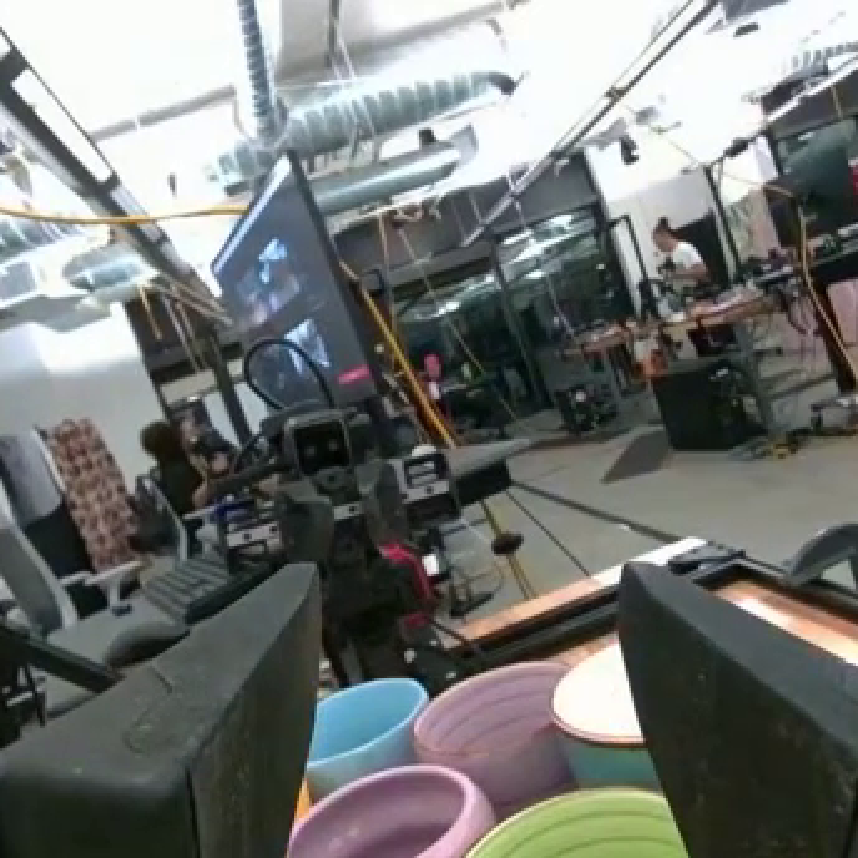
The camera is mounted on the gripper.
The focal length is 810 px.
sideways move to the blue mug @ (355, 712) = 4.1 centimetres left.
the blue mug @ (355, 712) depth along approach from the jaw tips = 30.1 centimetres.
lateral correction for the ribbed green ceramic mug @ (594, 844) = Right.
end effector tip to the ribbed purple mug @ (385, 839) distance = 27.4 centimetres.
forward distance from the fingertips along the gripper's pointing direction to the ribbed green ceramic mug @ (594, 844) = 12.0 centimetres.
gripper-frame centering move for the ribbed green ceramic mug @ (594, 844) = 5.6 centimetres right and 17.2 centimetres down.
